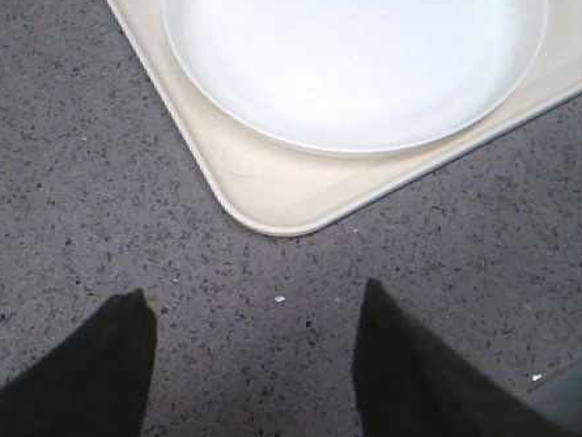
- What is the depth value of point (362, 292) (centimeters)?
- ~27.1 centimeters
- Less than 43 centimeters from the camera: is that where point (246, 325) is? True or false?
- True
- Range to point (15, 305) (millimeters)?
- ~269 millimeters
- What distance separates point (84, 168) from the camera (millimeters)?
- ~296 millimeters
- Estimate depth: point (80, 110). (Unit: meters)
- ~0.309 meters
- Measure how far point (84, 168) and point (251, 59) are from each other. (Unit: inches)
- ~3.9 inches
